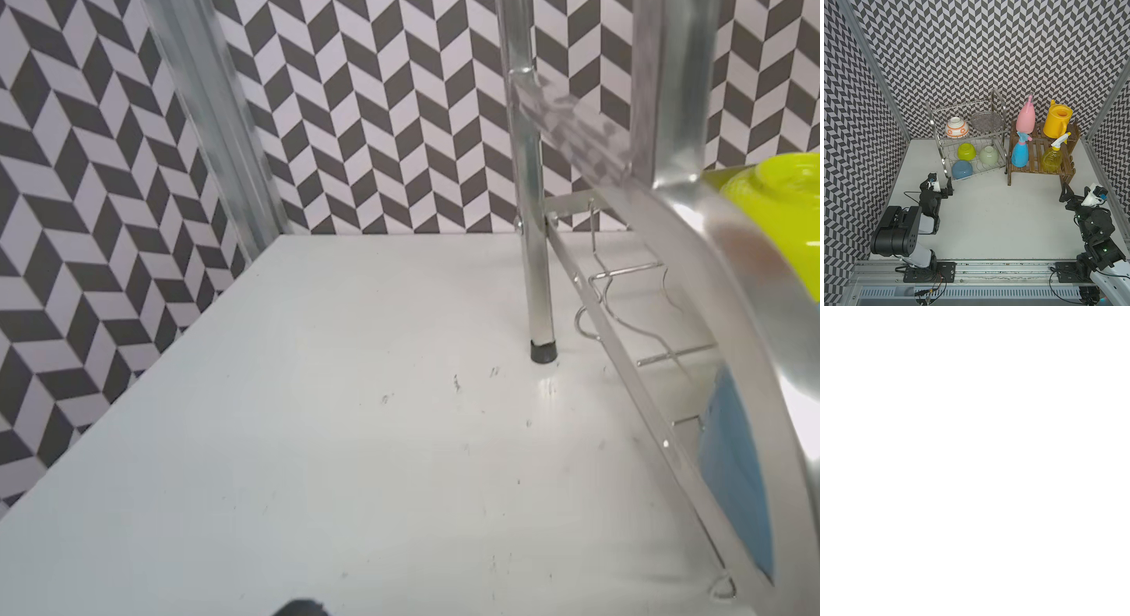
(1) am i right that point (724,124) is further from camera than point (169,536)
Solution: yes
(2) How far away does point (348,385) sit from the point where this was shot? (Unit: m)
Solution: 0.334
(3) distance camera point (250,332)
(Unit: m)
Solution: 0.407
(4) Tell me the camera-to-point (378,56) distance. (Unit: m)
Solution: 0.443
